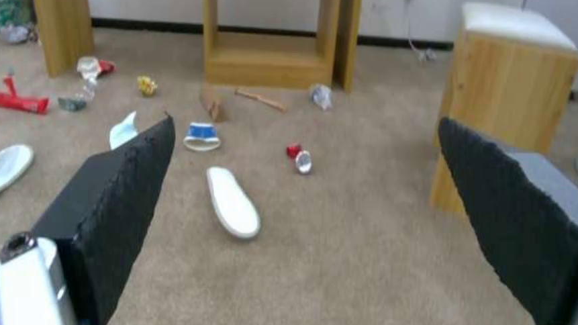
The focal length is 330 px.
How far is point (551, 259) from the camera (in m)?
0.078
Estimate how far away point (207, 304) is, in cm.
67.7
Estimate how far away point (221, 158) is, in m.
1.059
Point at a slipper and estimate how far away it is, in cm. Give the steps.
Position in the image: (237, 215)
Edges: (216, 212), (245, 194)
Size in pixels = √((245 - 216)² + (212 - 194)²) = 34 px
Actual size ≈ 9.2 cm
Distance = focal length × actual size / size in pixels = 330 × 9.2 / 34 = 89.3 cm
